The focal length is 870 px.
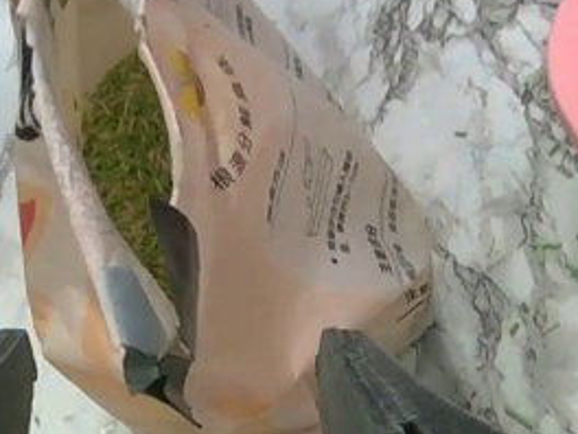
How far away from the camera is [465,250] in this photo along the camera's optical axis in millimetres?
337

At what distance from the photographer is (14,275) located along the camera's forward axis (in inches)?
16.28

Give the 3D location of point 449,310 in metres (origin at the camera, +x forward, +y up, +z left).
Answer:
(0.324, -0.035, -0.059)

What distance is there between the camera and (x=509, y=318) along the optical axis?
1.030 ft

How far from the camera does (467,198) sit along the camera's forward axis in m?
0.351

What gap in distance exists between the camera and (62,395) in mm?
360

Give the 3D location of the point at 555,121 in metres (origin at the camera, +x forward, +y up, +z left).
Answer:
(0.360, 0.038, -0.107)

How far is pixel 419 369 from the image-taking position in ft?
1.029

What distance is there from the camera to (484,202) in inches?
13.67

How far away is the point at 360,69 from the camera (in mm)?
416

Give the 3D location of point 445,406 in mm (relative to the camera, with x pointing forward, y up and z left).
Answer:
(108, -24, -19)

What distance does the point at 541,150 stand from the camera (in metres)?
0.353
